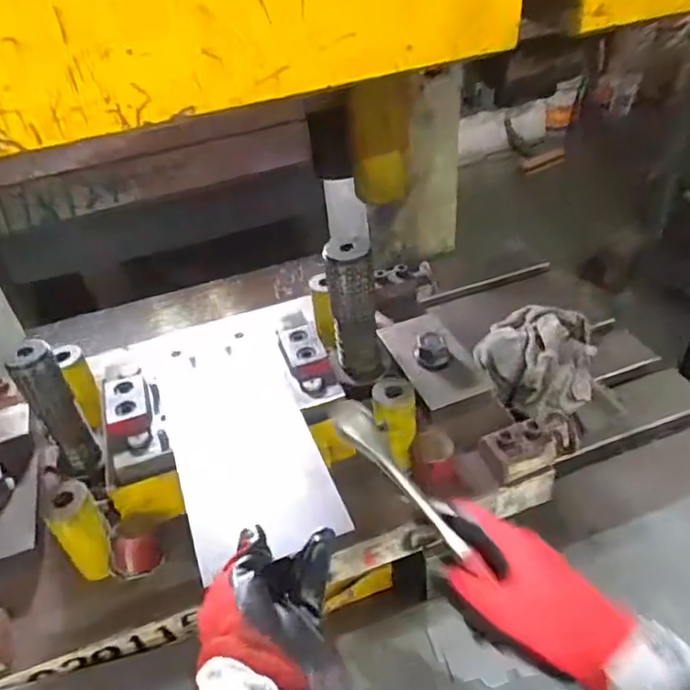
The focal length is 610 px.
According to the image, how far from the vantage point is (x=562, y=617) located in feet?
1.19

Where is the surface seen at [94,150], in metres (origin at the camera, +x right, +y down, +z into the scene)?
(-0.160, -0.124, 0.392)

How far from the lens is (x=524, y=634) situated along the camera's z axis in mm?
364

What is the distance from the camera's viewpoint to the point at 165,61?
16.5 centimetres

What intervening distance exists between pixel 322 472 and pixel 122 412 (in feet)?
0.68

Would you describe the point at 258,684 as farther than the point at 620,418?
No

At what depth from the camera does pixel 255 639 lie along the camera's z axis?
1.211 ft

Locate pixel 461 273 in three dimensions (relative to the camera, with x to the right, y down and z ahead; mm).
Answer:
(221, -135, 1170)

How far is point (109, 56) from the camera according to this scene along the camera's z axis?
0.16m

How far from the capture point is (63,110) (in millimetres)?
164

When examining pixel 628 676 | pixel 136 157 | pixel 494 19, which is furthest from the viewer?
pixel 136 157

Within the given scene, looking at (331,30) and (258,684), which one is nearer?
(331,30)

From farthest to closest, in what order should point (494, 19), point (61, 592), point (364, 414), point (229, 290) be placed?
1. point (229, 290)
2. point (61, 592)
3. point (364, 414)
4. point (494, 19)

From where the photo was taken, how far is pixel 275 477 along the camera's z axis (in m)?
0.53

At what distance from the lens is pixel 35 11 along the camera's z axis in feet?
0.49

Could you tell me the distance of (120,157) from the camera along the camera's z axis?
0.40 metres

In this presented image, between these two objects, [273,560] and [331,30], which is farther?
[273,560]

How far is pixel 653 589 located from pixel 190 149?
59.9 cm

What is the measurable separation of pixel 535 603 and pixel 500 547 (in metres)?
0.04

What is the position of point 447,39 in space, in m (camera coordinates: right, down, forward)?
(0.032, -0.094, 0.190)

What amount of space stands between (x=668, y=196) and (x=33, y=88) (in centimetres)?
282.2

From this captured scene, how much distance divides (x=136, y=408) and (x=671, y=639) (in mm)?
467

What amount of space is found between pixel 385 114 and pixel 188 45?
24.7 centimetres
